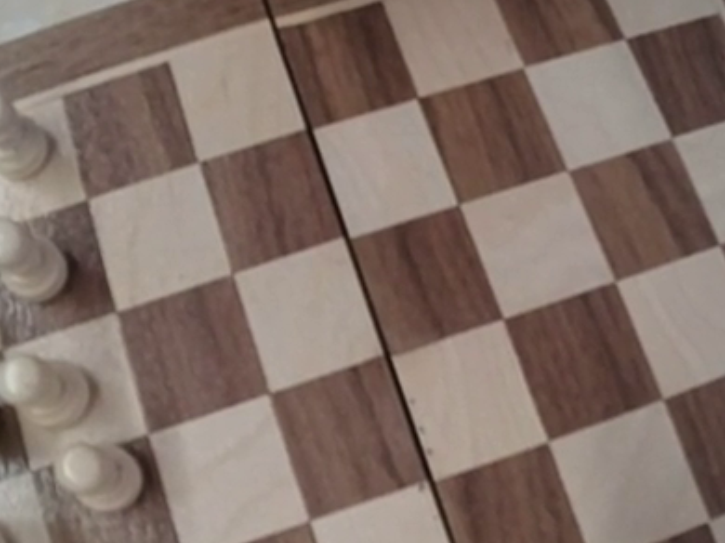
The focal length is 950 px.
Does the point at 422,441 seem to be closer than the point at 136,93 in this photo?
Yes

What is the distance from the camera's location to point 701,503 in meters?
0.213

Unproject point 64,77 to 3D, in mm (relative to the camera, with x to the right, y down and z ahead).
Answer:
(-80, -52, 243)

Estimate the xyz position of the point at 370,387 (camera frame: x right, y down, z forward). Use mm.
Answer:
(2, 27, 220)

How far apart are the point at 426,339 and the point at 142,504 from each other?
0.077 m

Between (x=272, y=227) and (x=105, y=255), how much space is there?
0.042m

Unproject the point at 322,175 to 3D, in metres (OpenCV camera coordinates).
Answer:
(-0.010, -0.024, 0.237)

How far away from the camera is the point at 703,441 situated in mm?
217

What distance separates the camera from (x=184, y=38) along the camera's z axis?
0.246m

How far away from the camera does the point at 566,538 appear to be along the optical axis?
0.211 m

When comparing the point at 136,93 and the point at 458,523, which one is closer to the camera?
the point at 458,523

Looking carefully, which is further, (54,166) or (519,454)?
(54,166)

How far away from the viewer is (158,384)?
221 mm

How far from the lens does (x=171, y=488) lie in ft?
0.703

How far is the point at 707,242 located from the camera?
0.231 m

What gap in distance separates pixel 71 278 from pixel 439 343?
0.300 feet

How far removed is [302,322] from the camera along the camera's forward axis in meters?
0.225

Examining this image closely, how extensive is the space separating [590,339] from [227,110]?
10.7 cm

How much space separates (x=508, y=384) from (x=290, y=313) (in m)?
0.054

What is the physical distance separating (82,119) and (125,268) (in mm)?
43

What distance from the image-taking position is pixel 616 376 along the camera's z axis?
22.1cm
